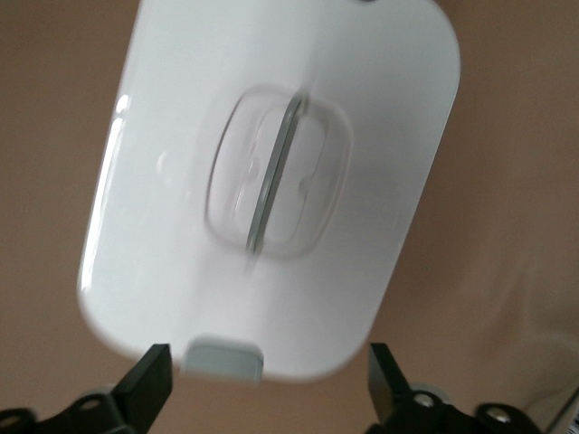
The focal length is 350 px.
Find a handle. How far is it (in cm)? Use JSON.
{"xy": [276, 176], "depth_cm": 26.5}
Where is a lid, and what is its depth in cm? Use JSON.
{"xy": [362, 181], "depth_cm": 27.9}
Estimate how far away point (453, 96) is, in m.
0.279
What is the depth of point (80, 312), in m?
0.397
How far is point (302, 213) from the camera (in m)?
0.275
